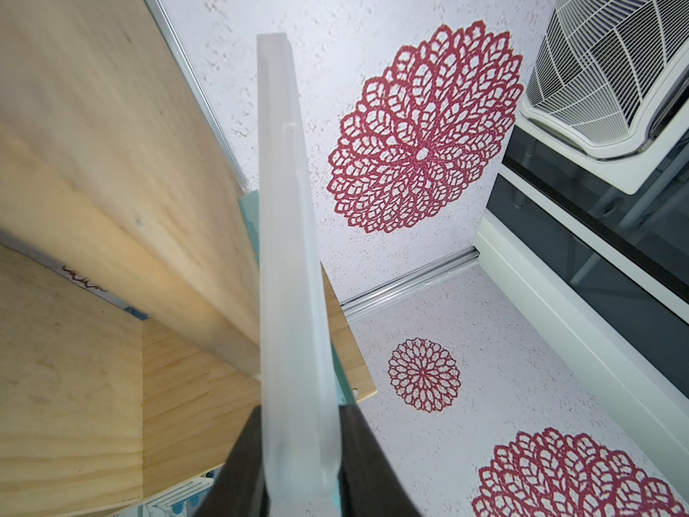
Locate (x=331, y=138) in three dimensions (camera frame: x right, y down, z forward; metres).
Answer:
(-0.025, -0.181, 0.467)

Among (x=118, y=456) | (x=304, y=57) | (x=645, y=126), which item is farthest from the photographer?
(x=645, y=126)

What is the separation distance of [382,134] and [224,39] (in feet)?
0.880

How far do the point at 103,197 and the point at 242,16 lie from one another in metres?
0.370

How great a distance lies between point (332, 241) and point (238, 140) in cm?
29.2

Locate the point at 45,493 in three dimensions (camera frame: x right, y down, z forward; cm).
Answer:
(-23.6, 17.5, 20.4)

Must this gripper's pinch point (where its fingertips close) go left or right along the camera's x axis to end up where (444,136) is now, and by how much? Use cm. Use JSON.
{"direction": "right", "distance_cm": 18.8}

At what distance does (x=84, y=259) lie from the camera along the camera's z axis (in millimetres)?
58

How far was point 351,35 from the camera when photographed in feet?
1.239

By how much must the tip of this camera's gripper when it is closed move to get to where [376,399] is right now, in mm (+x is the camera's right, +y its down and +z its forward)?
(85, 284, 650)

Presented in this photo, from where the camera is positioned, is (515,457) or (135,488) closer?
(135,488)

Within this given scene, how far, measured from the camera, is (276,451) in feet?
0.207

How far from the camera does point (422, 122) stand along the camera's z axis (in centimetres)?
50.8

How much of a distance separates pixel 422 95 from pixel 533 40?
0.601 feet

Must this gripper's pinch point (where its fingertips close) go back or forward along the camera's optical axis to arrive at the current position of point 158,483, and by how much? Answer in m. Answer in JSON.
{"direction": "forward", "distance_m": 0.190}

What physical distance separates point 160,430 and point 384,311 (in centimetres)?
63.4

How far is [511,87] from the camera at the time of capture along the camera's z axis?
524 mm

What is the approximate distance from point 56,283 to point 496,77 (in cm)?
67.0

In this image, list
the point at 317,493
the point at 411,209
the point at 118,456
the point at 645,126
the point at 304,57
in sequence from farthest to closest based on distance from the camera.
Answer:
the point at 645,126 > the point at 411,209 > the point at 304,57 > the point at 118,456 > the point at 317,493

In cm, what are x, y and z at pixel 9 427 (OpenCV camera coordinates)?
(-25.8, 12.3, 19.5)

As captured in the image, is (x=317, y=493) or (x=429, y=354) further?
(x=429, y=354)

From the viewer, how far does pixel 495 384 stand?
73.7cm

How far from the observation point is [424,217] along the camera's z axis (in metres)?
0.695

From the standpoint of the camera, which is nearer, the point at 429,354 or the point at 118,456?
the point at 118,456

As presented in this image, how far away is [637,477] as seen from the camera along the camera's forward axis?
2.074 ft

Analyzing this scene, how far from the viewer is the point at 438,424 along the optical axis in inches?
27.85

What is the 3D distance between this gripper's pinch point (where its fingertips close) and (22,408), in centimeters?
28.4
